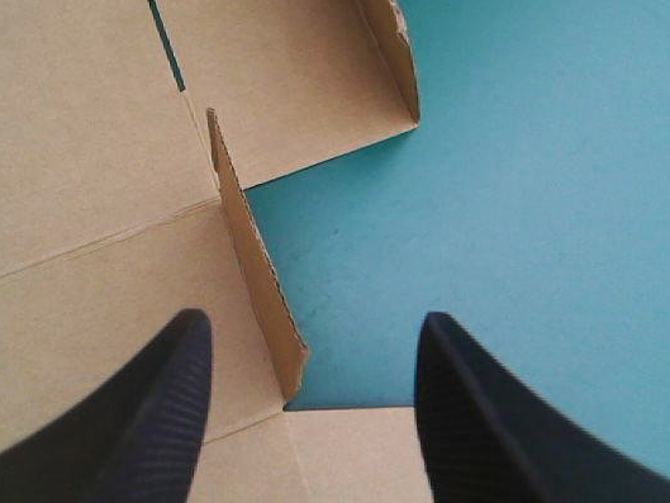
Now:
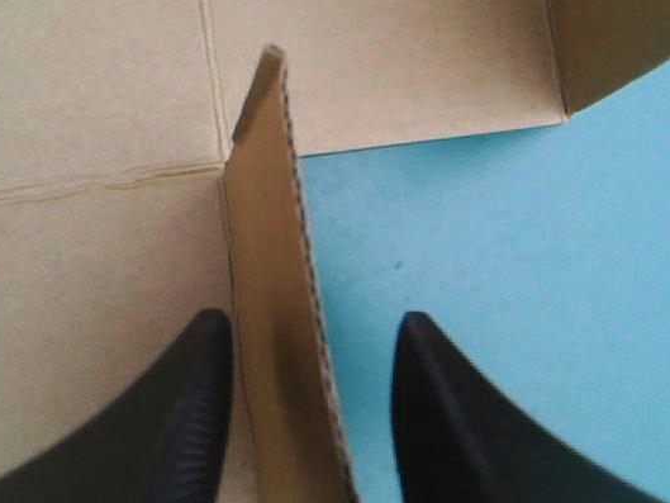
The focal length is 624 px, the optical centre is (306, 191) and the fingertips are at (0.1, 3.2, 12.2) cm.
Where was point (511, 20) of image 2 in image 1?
[369, 79]
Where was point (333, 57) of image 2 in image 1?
[272, 124]
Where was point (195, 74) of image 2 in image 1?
[195, 151]
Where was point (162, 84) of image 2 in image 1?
[178, 161]
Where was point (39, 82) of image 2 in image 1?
[111, 177]
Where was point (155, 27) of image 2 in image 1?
[168, 132]
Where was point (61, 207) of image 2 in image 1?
[135, 241]
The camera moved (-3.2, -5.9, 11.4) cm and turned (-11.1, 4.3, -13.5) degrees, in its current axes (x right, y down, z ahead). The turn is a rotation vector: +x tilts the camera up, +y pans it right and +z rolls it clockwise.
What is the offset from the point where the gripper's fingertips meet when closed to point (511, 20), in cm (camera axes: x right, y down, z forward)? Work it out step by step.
Same point in image 1: (369, 79)
Lens distortion: small
Without the rotation = (369, 79) rotated by (11.1, -4.3, 13.5) degrees = (365, -36)
Parallax in x = 365 - 511 = -146 px
Pixels from centre = 365 - 306 = 59 px
Depth = (focal length * move right - pixels from centre * move ahead) / parallax = (624 * (-3.2) - 59 * 11.4) / (-146) = (-1996.8 - 672.6) / (-146) = -2669.4 / (-146) = 18.3 cm
Right of the camera = (x - centre x) * depth / focal length = (511 - 306) * 18.3 / 624 = 6.0 cm
Down from the camera = (y - centre y) * depth / focal length = (20 - 191) * 18.3 / 624 = -5.0 cm
From the fingertips = (right, down, depth) - fingertips = (6.0, -5.0, 18.3) - (0.1, 3.2, 12.2) = (5.9, -8.2, 6.1) cm
Is that point where the fingertips would close? no
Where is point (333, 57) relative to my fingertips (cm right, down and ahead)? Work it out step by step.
Same point in image 1: (272, 124)
Lens distortion: small
Without the rotation = (272, 124) rotated by (11.1, -4.3, 13.5) degrees = (255, -14)
Parallax in x = 255 - 333 = -78 px
Pixels from centre = 255 - 306 = -51 px
Depth = (focal length * move right - pixels from centre * move ahead) / parallax = (624 * (-3.2) - (-51) * 11.4) / (-78) = (-1996.8 - (-581.4)) / (-78) = -1415.4 / (-78) = 18.1 cm
Right of the camera = (x - centre x) * depth / focal length = (333 - 306) * 18.1 / 624 = 0.8 cm
Down from the camera = (y - centre y) * depth / focal length = (57 - 191) * 18.1 / 624 = -3.9 cm
From the fingertips = (right, down, depth) - fingertips = (0.8, -3.9, 18.1) - (0.1, 3.2, 12.2) = (0.7, -7.1, 5.9) cm
Is that point where the fingertips would close? no
